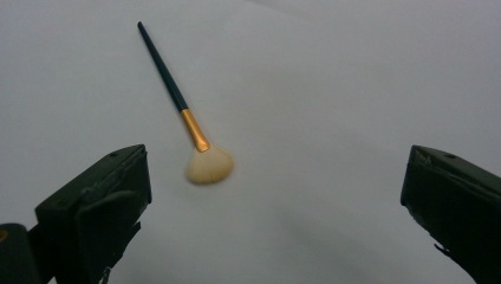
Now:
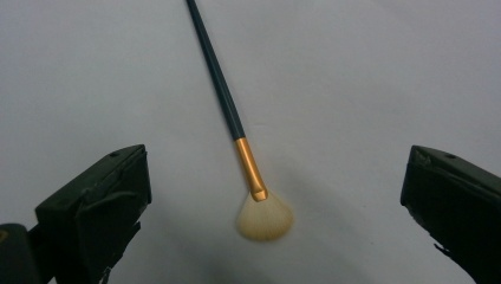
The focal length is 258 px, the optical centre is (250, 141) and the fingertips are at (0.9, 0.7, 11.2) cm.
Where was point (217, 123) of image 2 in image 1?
[166, 104]
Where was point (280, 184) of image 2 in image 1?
[222, 140]
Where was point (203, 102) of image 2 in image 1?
[155, 92]
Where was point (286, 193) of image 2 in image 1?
[228, 146]
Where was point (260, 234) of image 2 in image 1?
[205, 177]
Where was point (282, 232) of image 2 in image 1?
[225, 174]
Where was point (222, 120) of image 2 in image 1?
[170, 101]
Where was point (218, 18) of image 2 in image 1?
[164, 39]
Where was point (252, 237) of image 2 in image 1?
[199, 181]
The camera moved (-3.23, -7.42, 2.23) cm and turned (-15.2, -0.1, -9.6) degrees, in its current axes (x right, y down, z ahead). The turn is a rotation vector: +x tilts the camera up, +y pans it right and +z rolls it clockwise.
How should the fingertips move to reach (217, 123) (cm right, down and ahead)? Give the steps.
Match in image 1: (166, 104)
Lens distortion: small
With the camera's turn undone = (166, 104) rotated by (15.2, 0.1, 9.6) degrees = (173, 15)
Parallax in y = 15 − 123 = -108 px
Pixels from centre = 15 − 141 = -126 px
Depth = (focal length × move down − pixels from centre × move ahead) ÷ parallax = (258 × (-7.42) − (-126) × 2.23) ÷ (-108) = (-1914.36 − (-280.98)) ÷ (-108) = -1633.38 ÷ (-108) = 15.1 cm
Right of the camera = (x − centre x) × depth ÷ focal length = (217 − 250) × 15.1 ÷ 258 = -1.9 cm
Down from the camera = (y − centre y) × depth ÷ focal length = (123 − 141) × 15.1 ÷ 258 = -1.1 cm
From the fingertips = (right, down, depth) − fingertips = (-1.9, -1.1, 15.1) − (0.9, 0.7, 11.2) = (-2.8, -1.8, 3.9) cm
Is that point where the fingertips would close? no
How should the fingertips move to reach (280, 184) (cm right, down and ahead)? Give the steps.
Match in image 1: (222, 140)
Lens distortion: small
With the camera's turn undone = (222, 140) rotated by (15.2, 0.1, 9.6) degrees = (228, 65)
Parallax in y = 65 − 184 = -119 px
Pixels from centre = 65 − 141 = -76 px
Depth = (focal length × move down − pixels from centre × move ahead) ÷ parallax = (258 × (-7.42) − (-76) × 2.23) ÷ (-119) = (-1914.36 − (-169.48)) ÷ (-119) = -1744.88 ÷ (-119) = 14.7 cm
Right of the camera = (x − centre x) × depth ÷ focal length = (280 − 250) × 14.7 ÷ 258 = 1.7 cm
Down from the camera = (y − centre y) × depth ÷ focal length = (184 − 141) × 14.7 ÷ 258 = 2.5 cm
From the fingertips = (right, down, depth) − fingertips = (1.7, 2.5, 14.7) − (0.9, 0.7, 11.2) = (0.8, 1.8, 3.5) cm
Is that point where the fingertips would close? no
